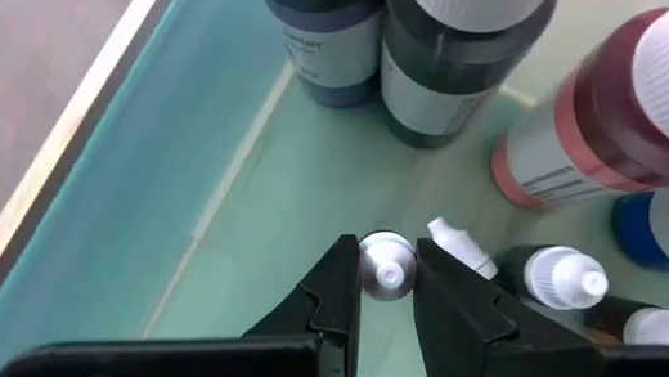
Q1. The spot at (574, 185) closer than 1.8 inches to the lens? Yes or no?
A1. no

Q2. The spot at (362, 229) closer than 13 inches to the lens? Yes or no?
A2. yes

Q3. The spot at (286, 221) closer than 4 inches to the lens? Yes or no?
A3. no

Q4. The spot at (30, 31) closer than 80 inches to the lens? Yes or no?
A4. yes

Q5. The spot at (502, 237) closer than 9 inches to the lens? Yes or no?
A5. yes

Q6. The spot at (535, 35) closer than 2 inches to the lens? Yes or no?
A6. no

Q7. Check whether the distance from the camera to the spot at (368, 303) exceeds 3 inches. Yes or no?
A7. yes

